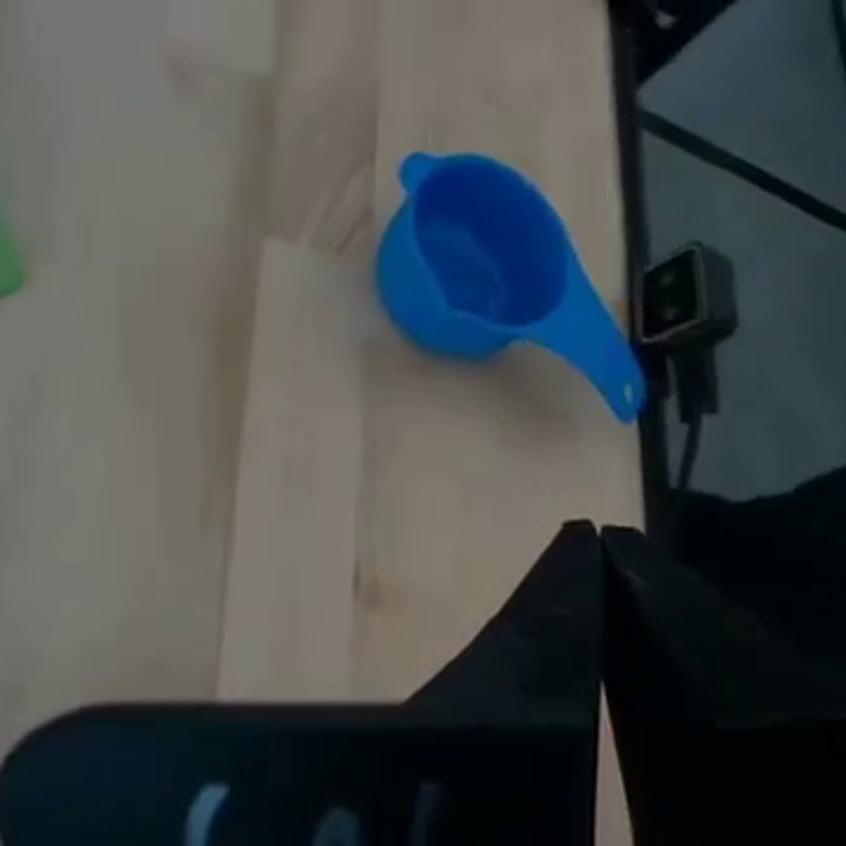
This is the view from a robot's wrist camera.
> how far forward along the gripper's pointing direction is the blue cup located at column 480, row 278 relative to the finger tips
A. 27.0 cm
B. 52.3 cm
A
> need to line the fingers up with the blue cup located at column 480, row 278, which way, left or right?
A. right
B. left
B
